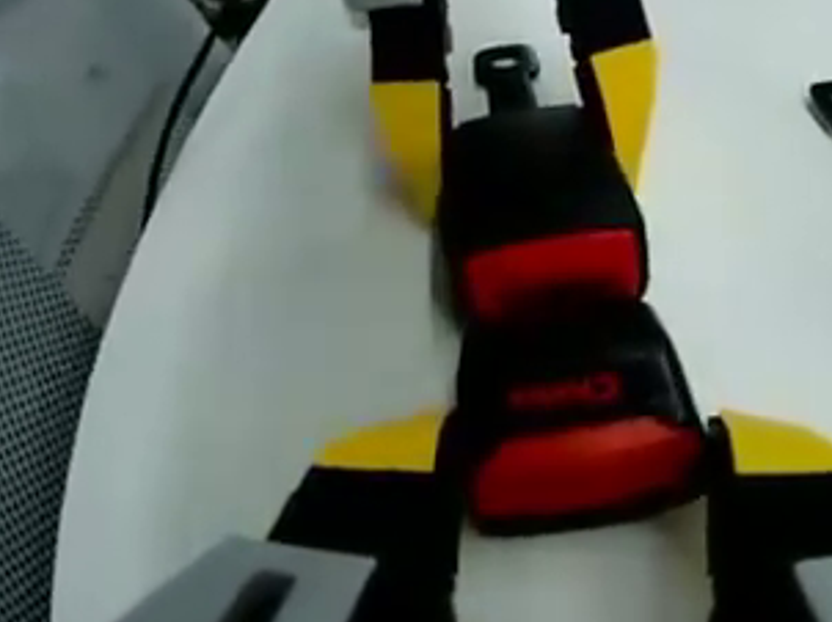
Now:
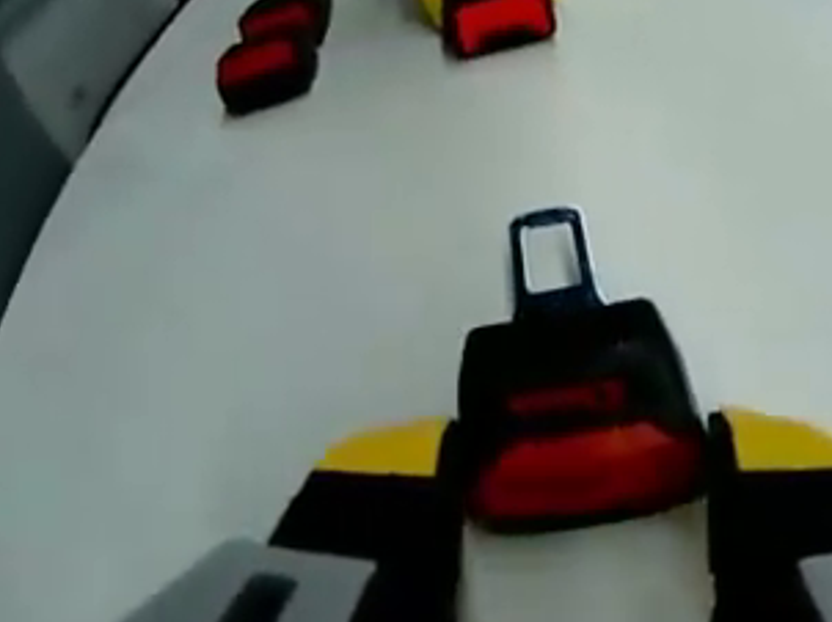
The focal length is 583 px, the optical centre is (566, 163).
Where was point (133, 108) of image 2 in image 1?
[176, 335]
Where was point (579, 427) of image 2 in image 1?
on the gripper
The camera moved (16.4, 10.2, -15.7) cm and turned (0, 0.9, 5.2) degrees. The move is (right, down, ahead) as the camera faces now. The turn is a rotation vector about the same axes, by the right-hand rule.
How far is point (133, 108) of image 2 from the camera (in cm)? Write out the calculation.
Same point in image 1: (176, 335)
Lens distortion: too large to triangulate
Estimated depth ≈ 30.4 cm
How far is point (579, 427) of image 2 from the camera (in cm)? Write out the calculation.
Same point in image 1: it moves with the camera, so can't triangulate
Estimated depth ≈ 10.1 cm
